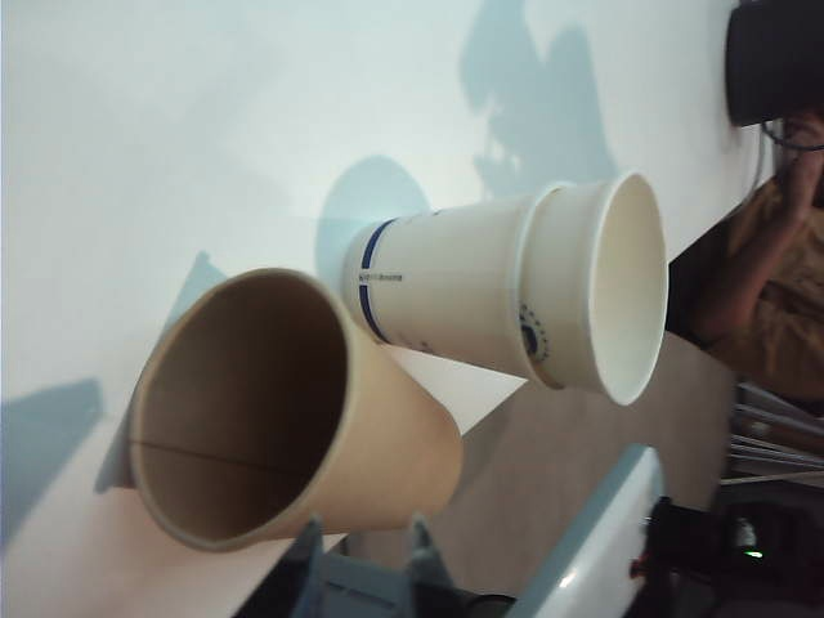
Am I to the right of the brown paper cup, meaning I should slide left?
Yes.
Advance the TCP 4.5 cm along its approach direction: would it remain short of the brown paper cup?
Yes.
